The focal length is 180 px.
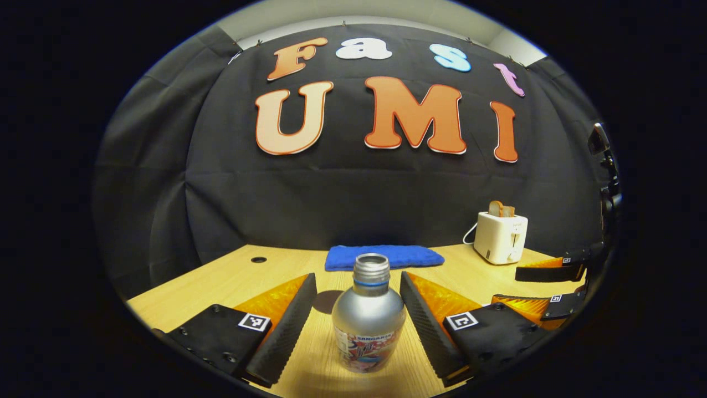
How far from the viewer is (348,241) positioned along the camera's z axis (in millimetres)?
557

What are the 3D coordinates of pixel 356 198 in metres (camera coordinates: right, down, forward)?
(0.009, -0.003, 0.532)

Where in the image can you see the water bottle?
[369,318]

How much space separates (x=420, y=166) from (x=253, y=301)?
0.542 m

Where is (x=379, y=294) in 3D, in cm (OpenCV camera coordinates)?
(1.9, 7.6, 10.7)

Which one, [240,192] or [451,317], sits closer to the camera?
[451,317]

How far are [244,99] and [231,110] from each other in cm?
6.9

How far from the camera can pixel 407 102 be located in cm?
47.1

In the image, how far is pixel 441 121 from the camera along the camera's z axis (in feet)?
1.566

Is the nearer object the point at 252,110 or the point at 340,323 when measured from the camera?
the point at 340,323

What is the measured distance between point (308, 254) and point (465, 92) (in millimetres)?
882

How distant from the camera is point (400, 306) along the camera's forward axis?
4.25 inches

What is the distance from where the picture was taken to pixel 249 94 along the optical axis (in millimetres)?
483

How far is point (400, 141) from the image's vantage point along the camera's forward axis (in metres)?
0.491

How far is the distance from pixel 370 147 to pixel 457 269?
465 mm

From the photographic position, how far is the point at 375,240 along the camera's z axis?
1.834 ft

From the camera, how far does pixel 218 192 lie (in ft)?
1.694

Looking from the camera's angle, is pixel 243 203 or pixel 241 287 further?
pixel 243 203

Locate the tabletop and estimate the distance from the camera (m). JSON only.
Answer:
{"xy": [231, 276], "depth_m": 0.330}
